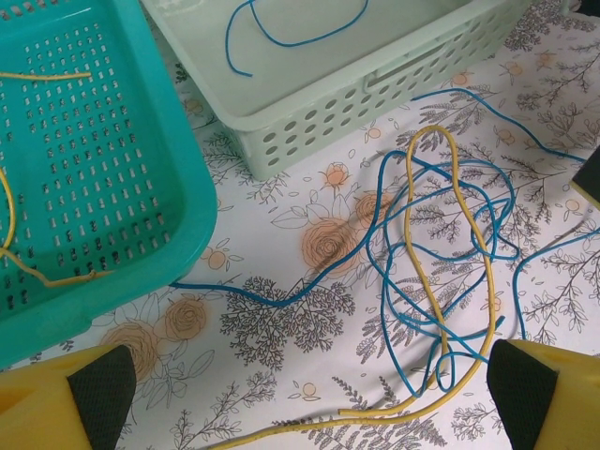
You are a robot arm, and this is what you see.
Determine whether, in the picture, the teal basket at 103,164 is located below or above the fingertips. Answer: Above
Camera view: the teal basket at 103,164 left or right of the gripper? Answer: Left
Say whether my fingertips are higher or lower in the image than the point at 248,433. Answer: Higher
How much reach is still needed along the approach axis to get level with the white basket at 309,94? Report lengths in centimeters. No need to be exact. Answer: ~14 centimeters
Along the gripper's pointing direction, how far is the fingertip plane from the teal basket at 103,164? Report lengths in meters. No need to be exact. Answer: ~0.20 meters
